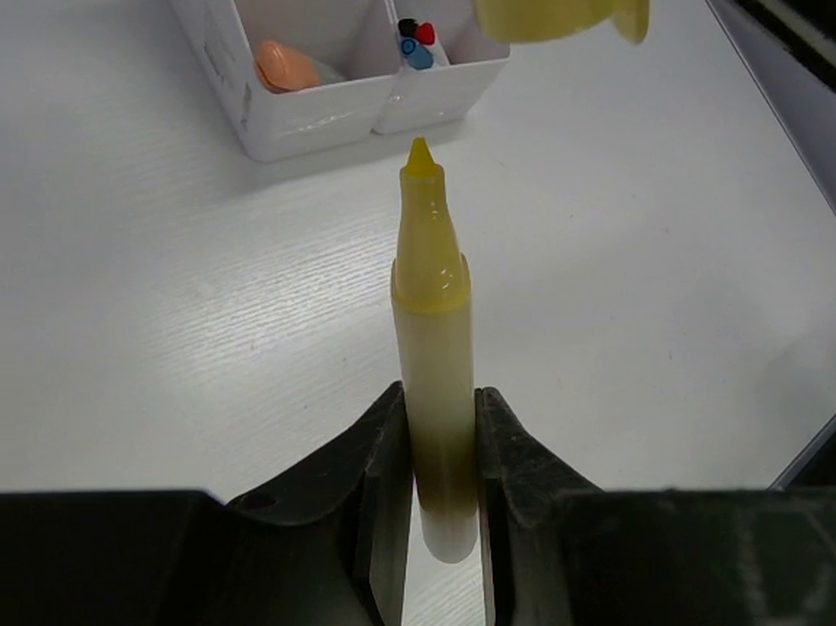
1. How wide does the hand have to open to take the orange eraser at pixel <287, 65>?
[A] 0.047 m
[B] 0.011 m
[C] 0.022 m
[C]
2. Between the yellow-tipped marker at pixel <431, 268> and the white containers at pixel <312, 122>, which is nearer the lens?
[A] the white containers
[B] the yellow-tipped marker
[B]
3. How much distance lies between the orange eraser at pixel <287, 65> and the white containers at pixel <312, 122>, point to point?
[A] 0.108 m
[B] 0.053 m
[B]
